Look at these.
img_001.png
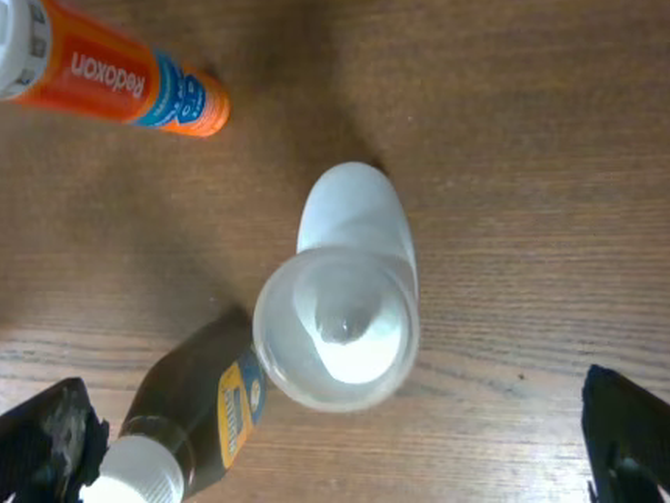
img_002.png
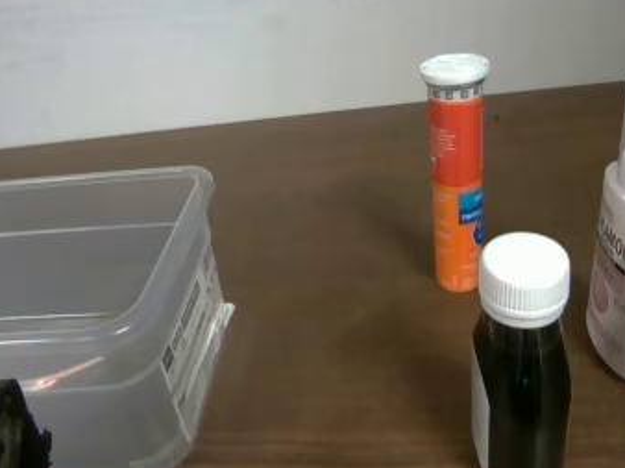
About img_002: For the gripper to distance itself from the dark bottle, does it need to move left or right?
Left

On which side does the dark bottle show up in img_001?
Left

